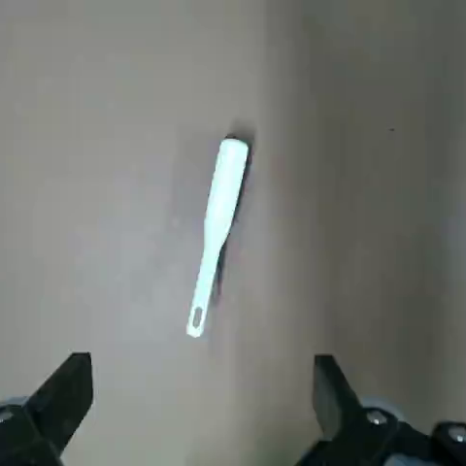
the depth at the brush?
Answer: ~53.4cm
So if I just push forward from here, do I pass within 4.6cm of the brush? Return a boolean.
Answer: true
